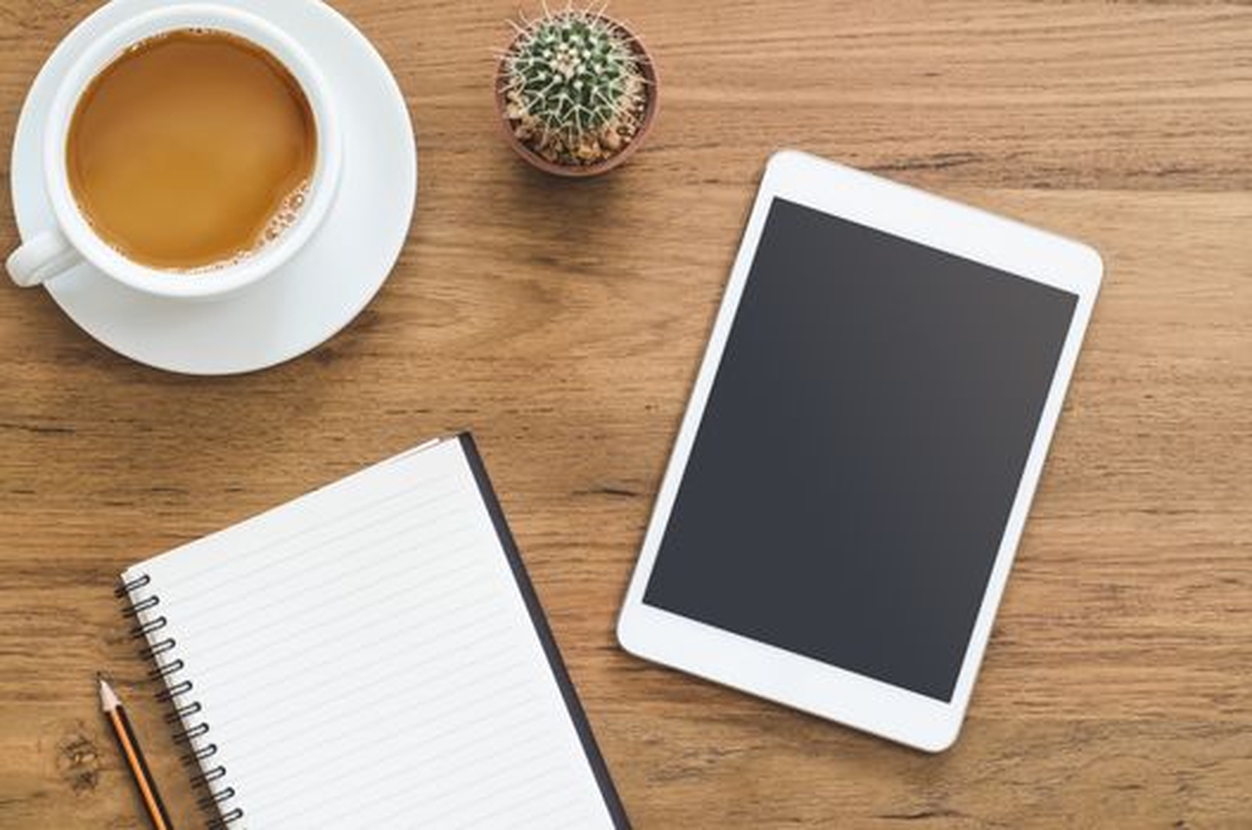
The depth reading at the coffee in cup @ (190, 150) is 79.0 cm.
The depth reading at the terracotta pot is 81.0 cm.
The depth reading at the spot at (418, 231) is 82.7 cm.
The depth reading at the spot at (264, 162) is 79.3 cm.
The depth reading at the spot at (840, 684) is 82.9 cm.
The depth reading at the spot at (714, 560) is 82.9 cm.
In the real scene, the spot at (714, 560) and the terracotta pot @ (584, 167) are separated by 15.6 cm, point to point.
